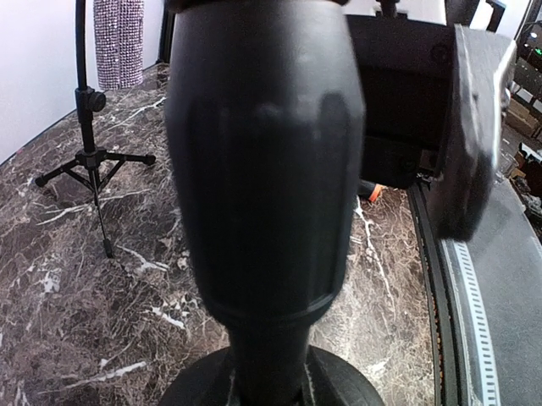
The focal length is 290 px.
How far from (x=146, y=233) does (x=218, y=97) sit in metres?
0.338

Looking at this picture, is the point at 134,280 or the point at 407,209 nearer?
the point at 134,280

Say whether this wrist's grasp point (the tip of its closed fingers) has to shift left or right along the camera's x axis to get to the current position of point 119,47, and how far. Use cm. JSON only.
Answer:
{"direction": "left", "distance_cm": 10.3}

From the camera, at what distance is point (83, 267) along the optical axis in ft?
0.916

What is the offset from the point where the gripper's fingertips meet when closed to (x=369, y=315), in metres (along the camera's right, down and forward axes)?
(0.125, 0.082, 0.227)

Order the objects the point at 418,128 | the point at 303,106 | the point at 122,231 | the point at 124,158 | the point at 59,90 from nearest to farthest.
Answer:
the point at 303,106, the point at 418,128, the point at 122,231, the point at 124,158, the point at 59,90

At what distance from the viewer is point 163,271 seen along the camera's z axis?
306 mm

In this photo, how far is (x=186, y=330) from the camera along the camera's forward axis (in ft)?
0.866

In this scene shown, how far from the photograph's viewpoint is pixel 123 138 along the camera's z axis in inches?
18.25

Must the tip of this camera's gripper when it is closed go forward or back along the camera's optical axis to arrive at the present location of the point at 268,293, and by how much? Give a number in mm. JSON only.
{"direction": "back", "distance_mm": 49}

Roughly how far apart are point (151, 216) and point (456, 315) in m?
0.452

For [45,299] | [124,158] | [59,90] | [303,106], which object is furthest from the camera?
[59,90]

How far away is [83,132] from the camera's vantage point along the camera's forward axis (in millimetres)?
282

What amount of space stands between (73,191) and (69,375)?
25.3 centimetres

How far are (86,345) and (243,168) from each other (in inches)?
11.37

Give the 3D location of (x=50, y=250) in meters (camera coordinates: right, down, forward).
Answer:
(-0.255, 0.056, 0.280)

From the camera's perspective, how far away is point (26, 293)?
0.766 ft

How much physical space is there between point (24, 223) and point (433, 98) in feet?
1.423

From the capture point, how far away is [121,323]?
0.249 metres

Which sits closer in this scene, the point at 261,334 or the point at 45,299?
the point at 261,334

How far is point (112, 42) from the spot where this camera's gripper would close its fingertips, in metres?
0.209

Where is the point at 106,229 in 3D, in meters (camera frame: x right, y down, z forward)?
(-0.196, 0.032, 0.325)

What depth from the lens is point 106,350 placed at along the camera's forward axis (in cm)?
22.5

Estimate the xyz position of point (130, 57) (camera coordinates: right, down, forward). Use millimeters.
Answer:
(-96, -106, 177)

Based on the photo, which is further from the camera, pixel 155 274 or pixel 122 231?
pixel 122 231

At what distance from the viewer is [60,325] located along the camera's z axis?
226 mm

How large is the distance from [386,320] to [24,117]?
0.669m
